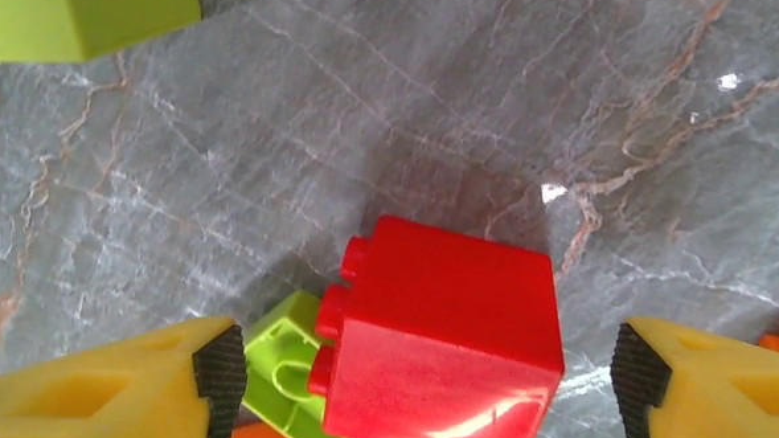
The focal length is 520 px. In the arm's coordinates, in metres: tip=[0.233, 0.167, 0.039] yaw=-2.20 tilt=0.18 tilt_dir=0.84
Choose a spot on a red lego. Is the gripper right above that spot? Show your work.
Red lego: at (442, 371)
Where the gripper would land: (428, 339)
Offset right in the picture ≈ 0.004 m
Offset up in the picture ≈ 0.000 m
Picture right, in the arm's axes = (cos(yaw), sin(yaw)) = (cos(-2.20), sin(-2.20)) = (-0.589, -0.808)
Picture up, in the arm's axes = (-sin(yaw), cos(yaw)) = (0.808, -0.589)
Move = offset right · picture right + offset up · picture up = 0.004 · (-0.589, -0.808) + 0.000 · (0.808, -0.589) = (-0.002, -0.003) m
New position = tip + move = (0.233, 0.167) + (-0.002, -0.003) = (0.231, 0.164) m
Distance to move = √((-0.002)² + (-0.003)²) = 0.004 m
Lined up (within 0.02 m)? 0.004 < 0.02, so yes
